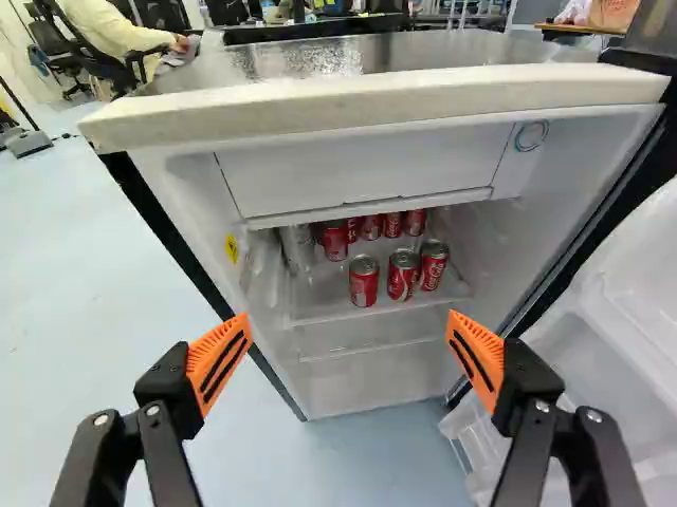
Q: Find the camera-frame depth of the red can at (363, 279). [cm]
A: About 45.6 centimeters
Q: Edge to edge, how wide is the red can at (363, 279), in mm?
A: About 51 millimeters
